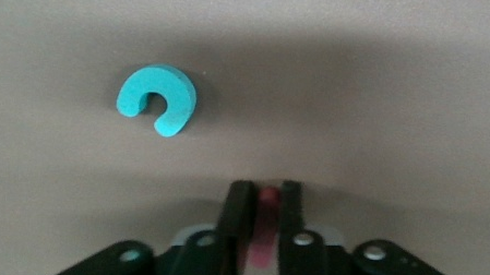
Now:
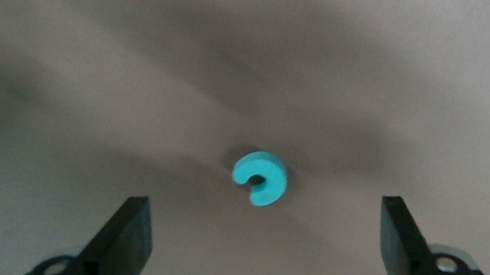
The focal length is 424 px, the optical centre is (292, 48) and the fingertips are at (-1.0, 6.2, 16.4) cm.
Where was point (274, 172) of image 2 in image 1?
[177, 85]
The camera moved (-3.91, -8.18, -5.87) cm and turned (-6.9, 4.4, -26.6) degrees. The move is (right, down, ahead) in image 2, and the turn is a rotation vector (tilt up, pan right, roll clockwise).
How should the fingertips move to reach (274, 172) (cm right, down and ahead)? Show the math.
In image 1: (177, 85)
Lens distortion: small
With the camera's turn undone = (177, 85) rotated by (6.9, -4.4, 26.6) degrees = (149, -29)
Shift in y = -29 - 172 = -201 px
Pixels from centre = -29 - 48 = -77 px
Depth = (focal length × move down - pixels from centre × move ahead) / shift = (424 × (-8.18) - (-77) × (-5.87)) / (-201) = (-3468.32 - 451.99) / (-201) = -3920.31 / (-201) = 19.5 cm
Right of the camera = (x - centre x) × depth / focal length = (274 - 292) × 19.5 / 424 = -0.8 cm
Down from the camera = (y - centre y) × depth / focal length = (172 - 48) × 19.5 / 424 = 5.7 cm
Offset = (right, down, depth) - fingertips = (-0.8, 5.7, 19.5) - (-1.0, 6.2, 16.4) = (0.2, -0.5, 3.1) cm
Would closing now pinch that exact spot? no
